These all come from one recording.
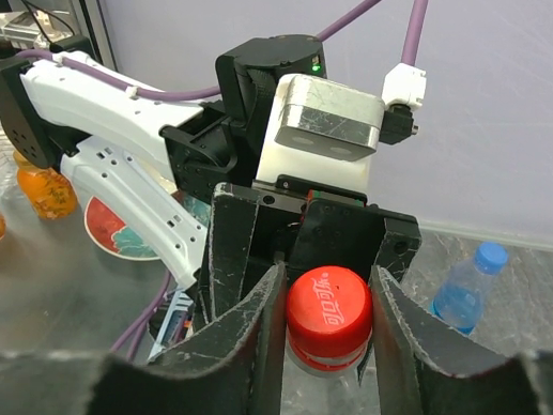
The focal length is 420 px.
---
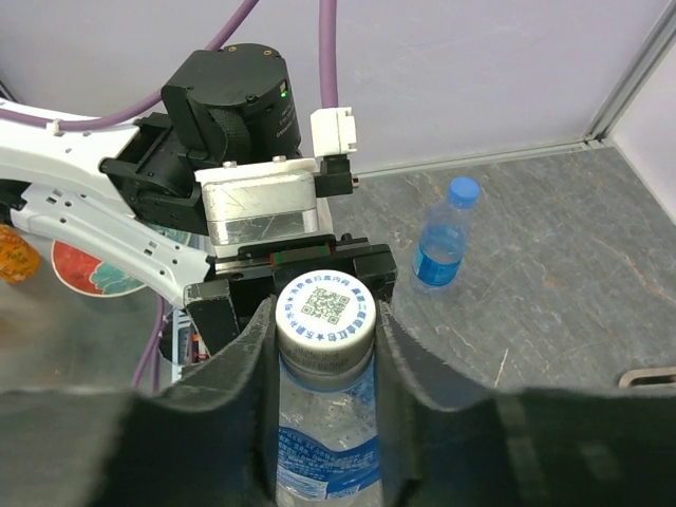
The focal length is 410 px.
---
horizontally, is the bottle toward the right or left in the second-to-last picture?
Right.
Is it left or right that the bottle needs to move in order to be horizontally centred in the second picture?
Left.
